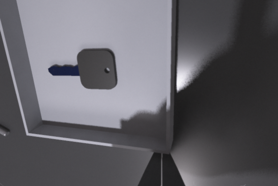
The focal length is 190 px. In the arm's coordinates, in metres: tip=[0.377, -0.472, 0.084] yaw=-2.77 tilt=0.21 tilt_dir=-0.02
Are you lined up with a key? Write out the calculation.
Key: at (91, 69)
Spot straight below the gripper: (162, 151)
Error right in the image ≈ -0.050 m
Error up in the image ≈ 0.065 m
Image right, in the arm's axes = (cos(yaw), sin(yaw)) = (cos(-2.77), sin(-2.77)) = (-0.932, -0.363)
Image up, in the arm's axes = (-sin(yaw), cos(yaw)) = (0.363, -0.932)
Move = error right × image right + error up × image up = -0.050 × (-0.932, -0.363) + 0.065 × (0.363, -0.932) = (0.070, -0.042) m
Target = tip + move = (0.377, -0.472) + (0.070, -0.042) = (0.447, -0.514) m
Length of the move = √(0.070² + (-0.042)²) = 0.082 m
Lined up (within 0.02 m)? 0.082 ≥ 0.02, so no
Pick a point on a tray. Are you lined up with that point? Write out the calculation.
Tray: at (93, 21)
Spot straight below the gripper: (162, 151)
Error right in the image ≈ -0.047 m
Error up in the image ≈ 0.098 m
Image right, in the arm's axes = (cos(yaw), sin(yaw)) = (cos(-2.77), sin(-2.77)) = (-0.932, -0.363)
Image up, in the arm's axes = (-sin(yaw), cos(yaw)) = (0.363, -0.932)
Move = error right × image right + error up × image up = -0.047 × (-0.932, -0.363) + 0.098 × (0.363, -0.932) = (0.079, -0.074) m
Target = tip + move = (0.377, -0.472) + (0.079, -0.074) = (0.456, -0.546) m
Length of the move = √(0.079² + (-0.074)²) = 0.108 m
Lined up (within 0.02 m)? 0.108 ≥ 0.02, so no
